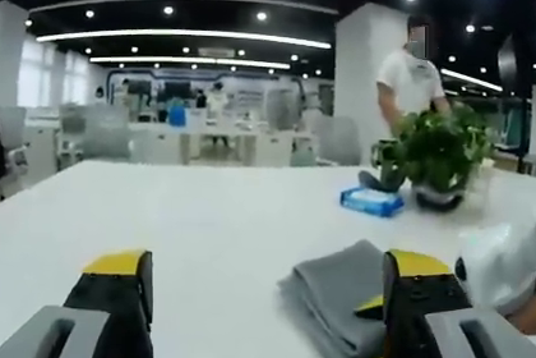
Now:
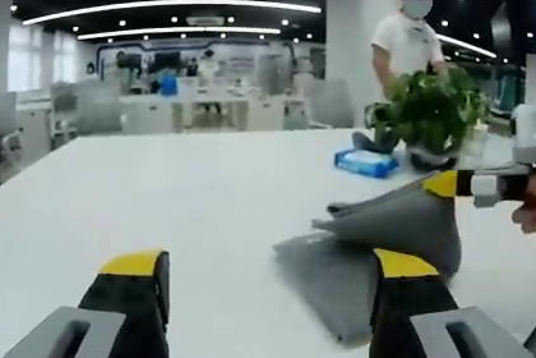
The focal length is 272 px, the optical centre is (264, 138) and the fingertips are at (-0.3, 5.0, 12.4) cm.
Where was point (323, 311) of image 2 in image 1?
[323, 344]
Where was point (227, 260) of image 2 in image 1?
[230, 292]
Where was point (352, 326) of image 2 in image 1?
[351, 355]
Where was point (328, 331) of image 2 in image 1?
out of view
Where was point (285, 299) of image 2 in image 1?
[286, 333]
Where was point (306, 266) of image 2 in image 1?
[309, 301]
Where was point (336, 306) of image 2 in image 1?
[337, 335]
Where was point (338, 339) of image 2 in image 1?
out of view
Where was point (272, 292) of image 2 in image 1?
[274, 325]
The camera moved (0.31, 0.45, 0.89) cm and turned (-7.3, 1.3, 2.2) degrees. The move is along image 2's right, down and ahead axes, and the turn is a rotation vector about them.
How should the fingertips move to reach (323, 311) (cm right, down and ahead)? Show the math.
In image 1: (323, 344)
Lens distortion: too large to triangulate
Depth ≈ 24.9 cm
Right of the camera ≈ 6.4 cm
Down from the camera ≈ 18.9 cm
From the fingertips = (right, down, depth) − fingertips = (6.4, 18.9, 24.9) − (-0.3, 5.0, 12.4) = (6.7, 13.9, 12.5) cm
Between the fingers? no
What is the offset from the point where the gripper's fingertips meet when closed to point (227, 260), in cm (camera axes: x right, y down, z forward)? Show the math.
In image 1: (230, 292)
Lens distortion: too large to triangulate
Depth ≈ 34.3 cm
Right of the camera ≈ -5.1 cm
Down from the camera ≈ 16.6 cm
From the fingertips = (right, down, depth) − fingertips = (-5.1, 16.6, 34.3) − (-0.3, 5.0, 12.4) = (-4.8, 11.6, 21.9) cm
Between the fingers? no
